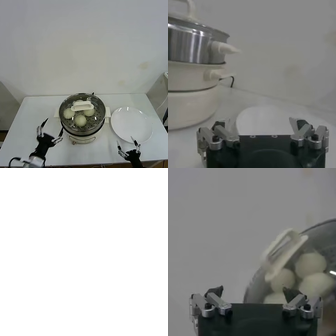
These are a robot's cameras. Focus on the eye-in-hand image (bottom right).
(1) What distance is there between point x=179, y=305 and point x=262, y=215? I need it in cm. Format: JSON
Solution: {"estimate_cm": 50.7}
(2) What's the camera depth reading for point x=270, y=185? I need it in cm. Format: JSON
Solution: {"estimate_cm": 67.7}
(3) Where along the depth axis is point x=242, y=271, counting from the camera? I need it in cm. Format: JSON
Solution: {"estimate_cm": 65.0}
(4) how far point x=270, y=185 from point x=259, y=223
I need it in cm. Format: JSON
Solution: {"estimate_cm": 18.0}
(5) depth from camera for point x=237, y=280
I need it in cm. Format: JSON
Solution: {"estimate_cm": 64.5}
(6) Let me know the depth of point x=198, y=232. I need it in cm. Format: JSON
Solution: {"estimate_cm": 59.1}
